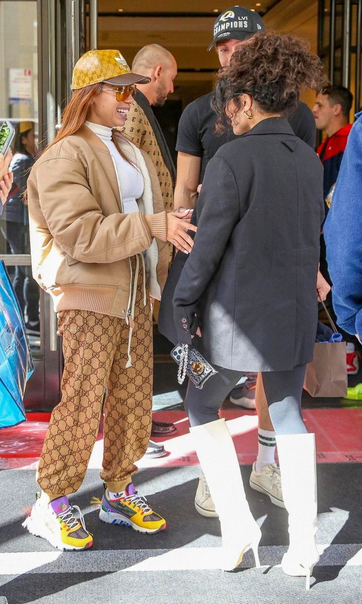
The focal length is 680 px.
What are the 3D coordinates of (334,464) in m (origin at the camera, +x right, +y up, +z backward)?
(0.75, -0.80, -3.34)

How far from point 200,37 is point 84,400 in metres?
8.79

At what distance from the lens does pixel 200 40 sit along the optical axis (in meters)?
10.3

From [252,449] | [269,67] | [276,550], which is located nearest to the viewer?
[269,67]

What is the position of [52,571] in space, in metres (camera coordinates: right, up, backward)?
(-0.45, -0.94, -2.38)

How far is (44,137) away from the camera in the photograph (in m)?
3.87

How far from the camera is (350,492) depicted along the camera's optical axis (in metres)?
3.04

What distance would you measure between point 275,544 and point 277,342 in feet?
2.87

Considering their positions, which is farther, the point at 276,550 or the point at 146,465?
the point at 146,465

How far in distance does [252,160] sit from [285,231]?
247mm

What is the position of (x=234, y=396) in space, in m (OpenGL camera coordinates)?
(0.34, -0.60, -4.37)

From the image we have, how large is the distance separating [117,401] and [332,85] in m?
3.51

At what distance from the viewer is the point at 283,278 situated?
2176mm

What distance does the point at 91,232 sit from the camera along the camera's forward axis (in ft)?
7.61

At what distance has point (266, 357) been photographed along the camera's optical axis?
2.18 m

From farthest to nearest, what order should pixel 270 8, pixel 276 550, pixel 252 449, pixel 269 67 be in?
pixel 270 8
pixel 252 449
pixel 276 550
pixel 269 67

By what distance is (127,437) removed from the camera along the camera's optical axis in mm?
2660

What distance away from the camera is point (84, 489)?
10.0 feet

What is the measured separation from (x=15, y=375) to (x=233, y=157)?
94cm

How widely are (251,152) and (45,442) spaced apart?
1287 mm

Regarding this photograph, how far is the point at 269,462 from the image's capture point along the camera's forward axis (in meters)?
3.01

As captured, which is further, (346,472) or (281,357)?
(346,472)

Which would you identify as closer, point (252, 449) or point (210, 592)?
point (210, 592)
